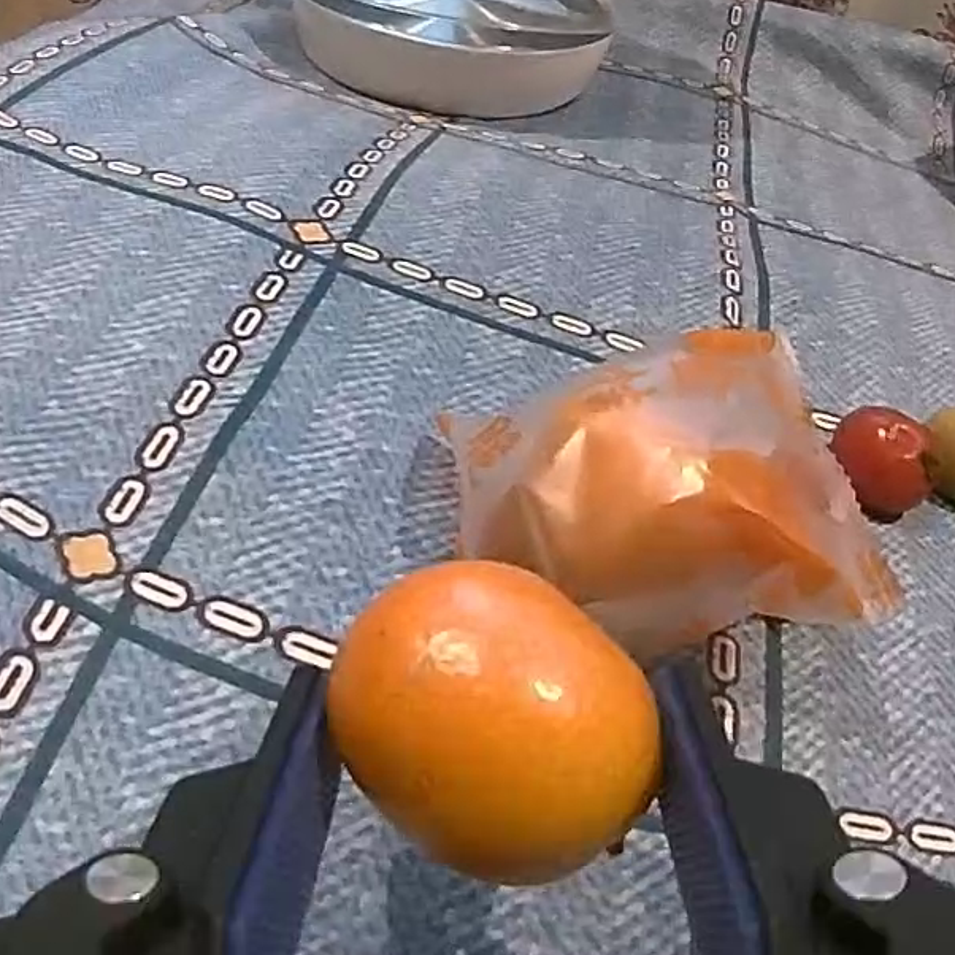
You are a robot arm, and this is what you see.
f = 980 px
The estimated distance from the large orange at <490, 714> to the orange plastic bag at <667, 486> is 7.6 cm.
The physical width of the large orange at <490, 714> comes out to 3.8 cm.
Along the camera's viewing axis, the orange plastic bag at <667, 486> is 16.4 cm out.
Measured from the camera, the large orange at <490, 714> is 9.7 cm away.
